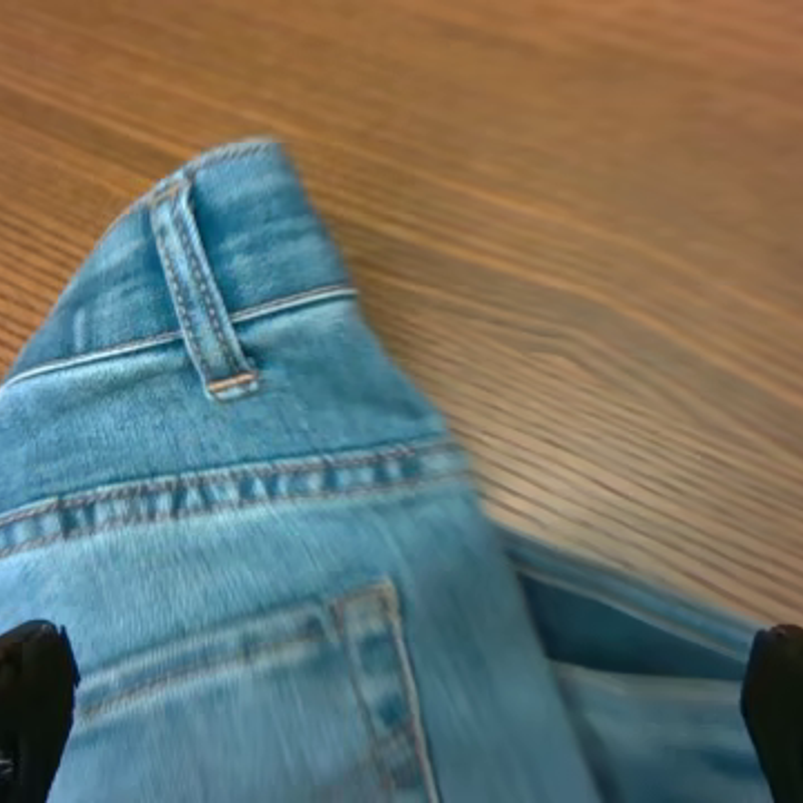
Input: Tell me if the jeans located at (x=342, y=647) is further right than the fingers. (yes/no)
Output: no
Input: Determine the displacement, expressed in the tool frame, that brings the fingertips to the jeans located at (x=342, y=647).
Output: left by 1.5 cm, then down by 4.6 cm, then forward by 5.1 cm
